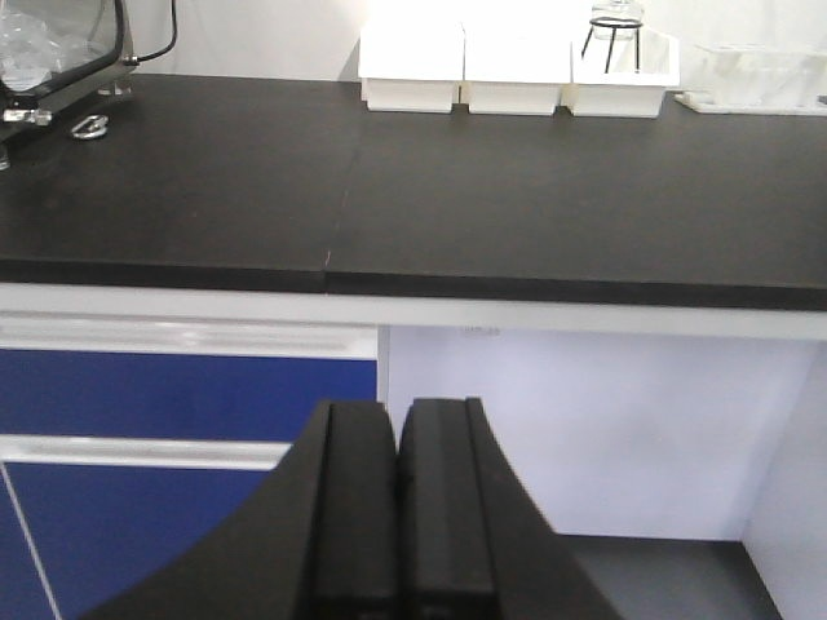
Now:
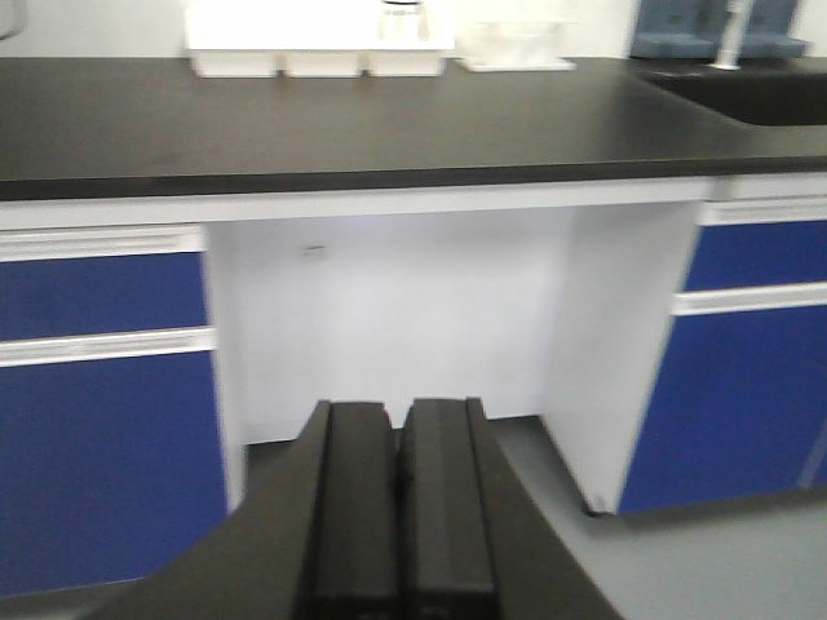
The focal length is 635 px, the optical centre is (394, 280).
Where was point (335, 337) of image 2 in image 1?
[490, 422]
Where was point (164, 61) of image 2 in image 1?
[328, 86]
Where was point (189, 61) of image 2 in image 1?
[354, 86]
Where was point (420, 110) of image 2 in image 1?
[651, 172]
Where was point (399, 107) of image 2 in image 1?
[621, 166]
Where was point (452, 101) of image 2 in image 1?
[690, 159]
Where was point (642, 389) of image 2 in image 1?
out of view
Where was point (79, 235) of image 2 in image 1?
[221, 331]
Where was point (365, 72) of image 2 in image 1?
[562, 109]
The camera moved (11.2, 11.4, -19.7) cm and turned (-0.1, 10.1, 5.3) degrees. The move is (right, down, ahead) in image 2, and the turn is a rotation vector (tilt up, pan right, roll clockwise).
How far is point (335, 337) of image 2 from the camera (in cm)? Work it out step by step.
Same point in image 1: (490, 422)
Lens distortion: small
Corrected for the turn = (490, 422) rotated by (0.1, -10.1, -5.3) degrees = (390, 415)
Parallax in y = 415 - 337 = 78 px
Pixels from centre = 415 - 280 = 135 px
Depth = (focal length · move down - pixels from centre · move ahead) / parallax = (635 · 11.4 - 135 · (-19.7)) / 78 = (7239 - (-2659.5)) / 78 = 9898.5 / 78 = 126.9 cm
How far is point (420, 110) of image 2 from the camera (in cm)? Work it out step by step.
Same point in image 1: (651, 172)
Lens distortion: small
Corrected for the turn = (651, 172) rotated by (0.1, -10.1, -5.3) degrees = (518, 159)
Parallax in x = 518 - 420 = 98 px
Pixels from centre = 518 - 394 = 124 px
Depth = (focal length · move right - pixels from centre · move ahead) / parallax = (635 · 11.2 - 124 · (-19.7)) / 98 = (7112 - (-2442.8)) / 98 = 9554.8 / 98 = 97.5 cm
